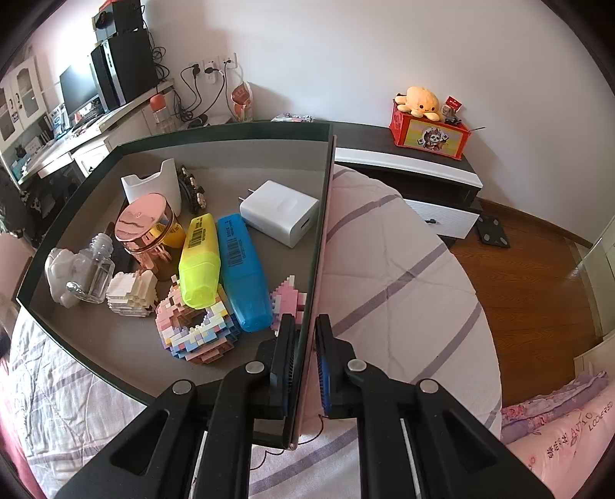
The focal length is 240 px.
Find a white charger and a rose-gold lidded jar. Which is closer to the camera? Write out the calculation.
White charger: pixel (280, 213), depth ≈ 16.7 cm
Rose-gold lidded jar: pixel (143, 227), depth ≈ 12.6 cm
Depths: 12.6 < 16.7
Closer to the camera: rose-gold lidded jar
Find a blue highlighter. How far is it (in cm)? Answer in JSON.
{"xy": [243, 272], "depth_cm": 13.5}
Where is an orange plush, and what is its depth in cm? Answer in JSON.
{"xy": [419, 112], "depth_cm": 70.4}
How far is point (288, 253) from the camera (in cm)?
17.1
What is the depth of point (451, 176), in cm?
75.1
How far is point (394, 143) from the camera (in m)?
0.868
